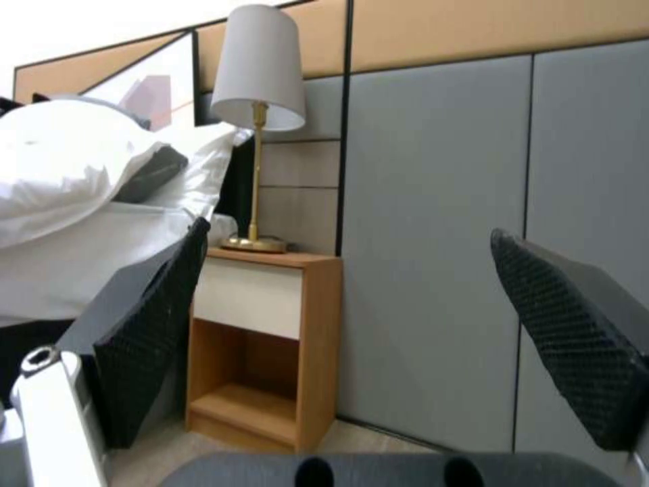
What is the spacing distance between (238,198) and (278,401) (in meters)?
0.609

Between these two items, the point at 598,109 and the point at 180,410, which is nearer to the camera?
the point at 598,109

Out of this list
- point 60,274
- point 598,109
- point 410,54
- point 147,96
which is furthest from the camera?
point 147,96

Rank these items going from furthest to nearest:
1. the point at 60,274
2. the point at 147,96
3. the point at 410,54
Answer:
the point at 147,96 > the point at 410,54 > the point at 60,274

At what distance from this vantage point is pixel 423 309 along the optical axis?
3.449 feet

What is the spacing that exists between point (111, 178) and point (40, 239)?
0.192 meters

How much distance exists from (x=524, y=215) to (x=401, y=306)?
415 mm

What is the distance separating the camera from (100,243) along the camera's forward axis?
2.534 ft

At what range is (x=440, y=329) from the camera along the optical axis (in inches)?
40.63

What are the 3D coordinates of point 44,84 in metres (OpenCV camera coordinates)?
(-1.452, -0.627, 1.681)

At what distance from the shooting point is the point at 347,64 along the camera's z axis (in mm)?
1142

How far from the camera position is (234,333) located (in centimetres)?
120.1

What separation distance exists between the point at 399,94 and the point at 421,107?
3.11 inches

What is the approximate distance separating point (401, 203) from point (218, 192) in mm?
649

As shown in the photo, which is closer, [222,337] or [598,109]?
[598,109]

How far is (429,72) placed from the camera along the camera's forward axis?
1.030 meters

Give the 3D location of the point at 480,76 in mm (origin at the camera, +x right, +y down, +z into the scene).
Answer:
(465, -379, 972)

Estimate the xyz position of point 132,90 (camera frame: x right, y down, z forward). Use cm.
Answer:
(-85.2, -51.3, 143.7)

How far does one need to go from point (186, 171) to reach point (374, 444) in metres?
0.917

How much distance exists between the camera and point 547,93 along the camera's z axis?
35.56 inches

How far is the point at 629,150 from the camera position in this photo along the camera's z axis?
83.4 centimetres

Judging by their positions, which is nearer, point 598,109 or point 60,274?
point 60,274

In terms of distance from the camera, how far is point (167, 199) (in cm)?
106.8
